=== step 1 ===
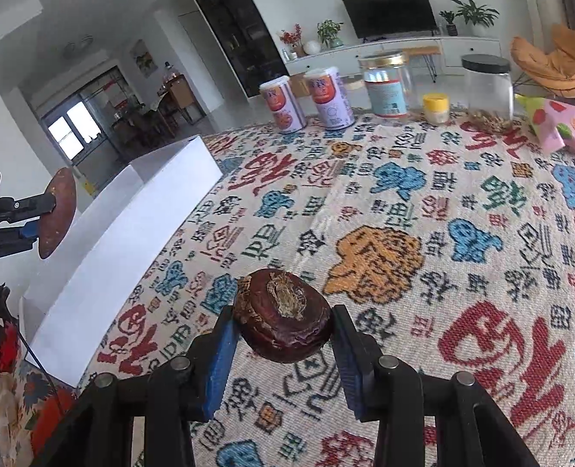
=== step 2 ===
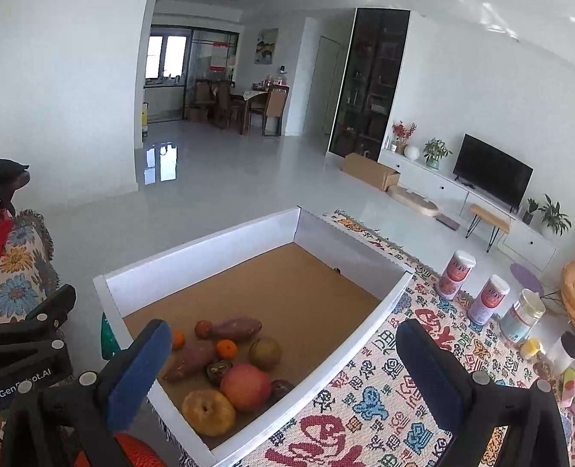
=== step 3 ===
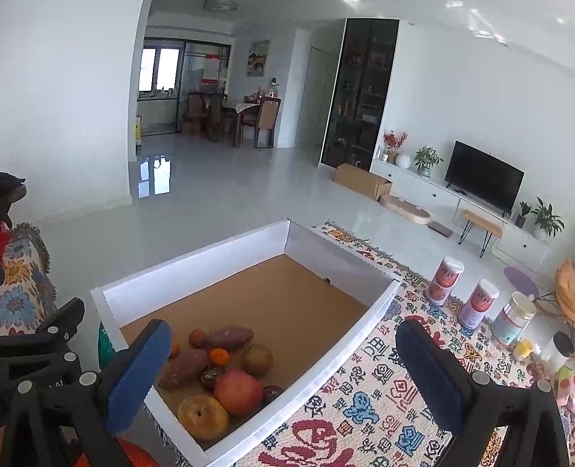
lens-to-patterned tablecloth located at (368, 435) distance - 30 centimetres
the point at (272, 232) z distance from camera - 62 centimetres
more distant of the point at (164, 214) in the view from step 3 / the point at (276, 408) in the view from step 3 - the point at (164, 214) in the view from step 3
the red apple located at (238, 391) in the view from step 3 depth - 29 centimetres
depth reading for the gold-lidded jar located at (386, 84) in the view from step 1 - 37 centimetres
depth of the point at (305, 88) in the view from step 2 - 422 centimetres
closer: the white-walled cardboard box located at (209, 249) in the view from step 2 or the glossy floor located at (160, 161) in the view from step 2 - the white-walled cardboard box
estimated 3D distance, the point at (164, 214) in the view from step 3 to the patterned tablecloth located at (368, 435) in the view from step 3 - 195 centimetres
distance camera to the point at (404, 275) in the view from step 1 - 22 centimetres
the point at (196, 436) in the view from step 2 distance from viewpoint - 19 centimetres
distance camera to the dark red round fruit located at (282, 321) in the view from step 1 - 10 centimetres
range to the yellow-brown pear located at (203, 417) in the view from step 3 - 26 centimetres
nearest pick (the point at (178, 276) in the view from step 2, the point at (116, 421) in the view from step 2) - the point at (116, 421) in the view from step 2
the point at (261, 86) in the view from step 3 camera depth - 447 centimetres
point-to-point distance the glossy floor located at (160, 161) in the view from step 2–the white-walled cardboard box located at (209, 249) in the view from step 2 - 257 centimetres
